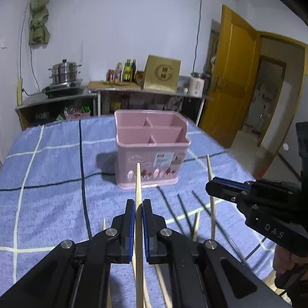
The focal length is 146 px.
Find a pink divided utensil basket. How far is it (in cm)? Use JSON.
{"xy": [152, 152], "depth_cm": 26.8}
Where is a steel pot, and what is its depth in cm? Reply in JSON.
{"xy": [65, 71], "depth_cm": 91.4}
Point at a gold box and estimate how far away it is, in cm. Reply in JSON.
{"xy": [161, 74], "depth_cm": 103.5}
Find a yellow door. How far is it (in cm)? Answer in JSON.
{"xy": [229, 78], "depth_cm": 119.8}
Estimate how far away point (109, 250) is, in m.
0.069
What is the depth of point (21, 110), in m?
0.879
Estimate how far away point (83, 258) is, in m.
0.061
